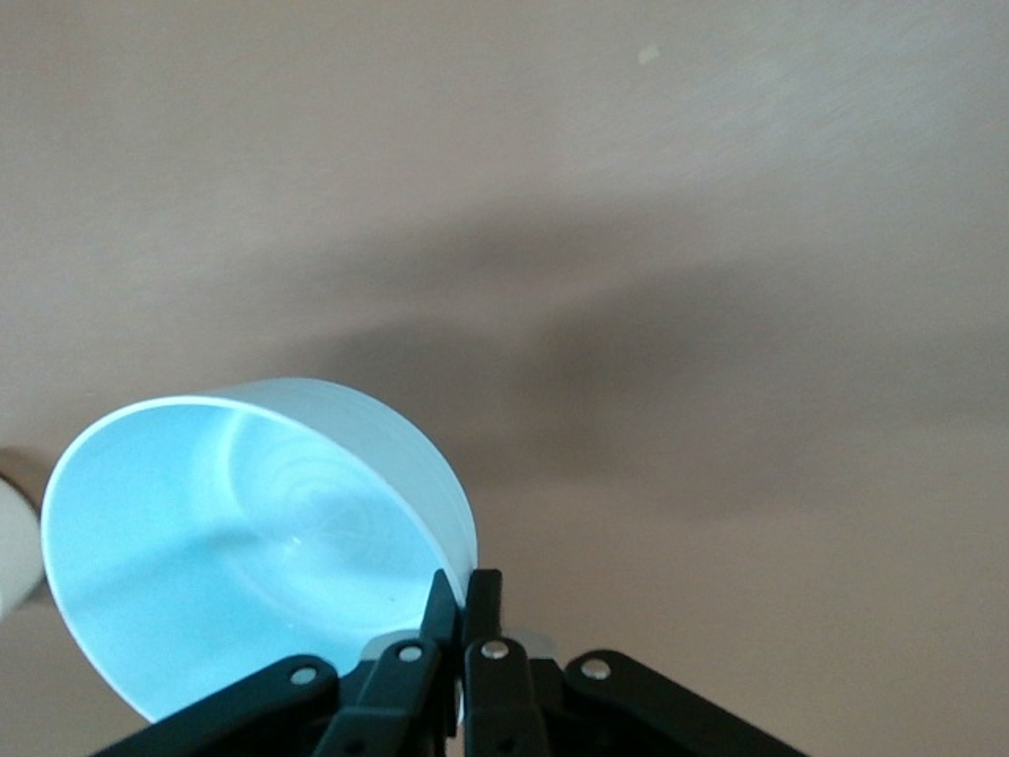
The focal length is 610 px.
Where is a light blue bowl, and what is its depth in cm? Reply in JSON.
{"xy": [237, 529], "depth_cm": 19.1}
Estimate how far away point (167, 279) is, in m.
0.326
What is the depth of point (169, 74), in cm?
29.1
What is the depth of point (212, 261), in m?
0.316
